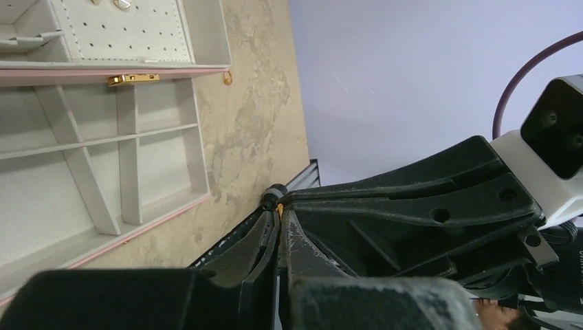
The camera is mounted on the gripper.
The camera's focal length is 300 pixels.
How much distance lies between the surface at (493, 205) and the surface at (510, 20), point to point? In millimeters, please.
617 millimeters

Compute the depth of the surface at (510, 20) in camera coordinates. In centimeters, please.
57.0 centimeters

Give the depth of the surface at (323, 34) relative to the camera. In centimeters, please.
69.7 centimeters

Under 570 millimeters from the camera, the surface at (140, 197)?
yes

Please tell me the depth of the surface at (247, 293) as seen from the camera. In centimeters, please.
5.0 centimeters

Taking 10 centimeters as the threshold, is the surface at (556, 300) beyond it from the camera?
yes

